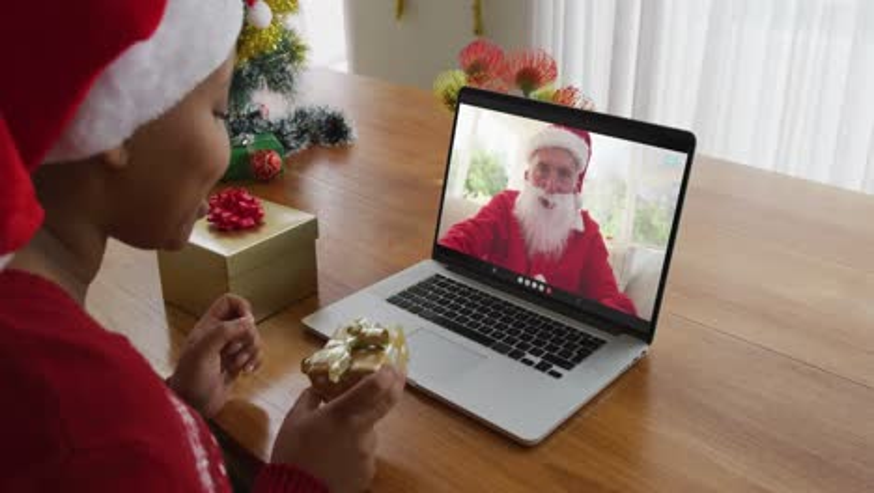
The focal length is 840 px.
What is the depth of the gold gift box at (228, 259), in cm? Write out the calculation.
Edges: (157, 257), (317, 257)
Actual span ~ 19.1 cm
Apparent span = 317 - 157 = 160 px
Depth = focal length * actual span / apparent span = 840 * 19.1 / 160 = 100.3 cm
